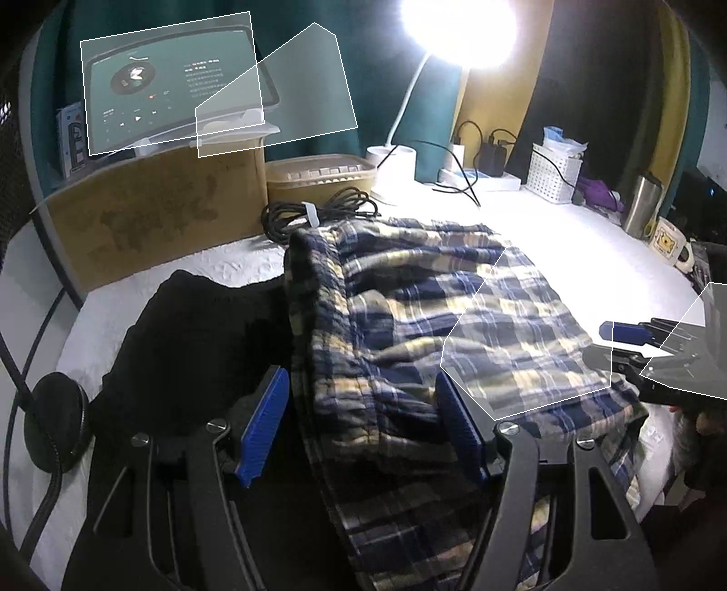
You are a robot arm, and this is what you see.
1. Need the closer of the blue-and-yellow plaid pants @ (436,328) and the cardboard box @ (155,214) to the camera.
The blue-and-yellow plaid pants, by the look of it.
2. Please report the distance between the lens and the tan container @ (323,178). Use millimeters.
Roughly 314 mm.
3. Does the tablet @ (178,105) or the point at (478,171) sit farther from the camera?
The point at (478,171) is farther.
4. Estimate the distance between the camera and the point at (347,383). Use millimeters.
Looks like 130 mm.
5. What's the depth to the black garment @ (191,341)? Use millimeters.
Approximately 166 mm.
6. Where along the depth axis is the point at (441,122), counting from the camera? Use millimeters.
It's about 372 mm away.
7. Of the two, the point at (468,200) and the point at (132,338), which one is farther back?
The point at (468,200) is deeper.
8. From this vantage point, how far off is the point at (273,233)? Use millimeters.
Depth: 283 mm.
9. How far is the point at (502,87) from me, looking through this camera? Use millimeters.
Somewhere near 367 mm.
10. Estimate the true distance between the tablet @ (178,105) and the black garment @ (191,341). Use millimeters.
243 mm or so.
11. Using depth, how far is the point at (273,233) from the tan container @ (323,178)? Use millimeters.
Estimated: 95 mm.
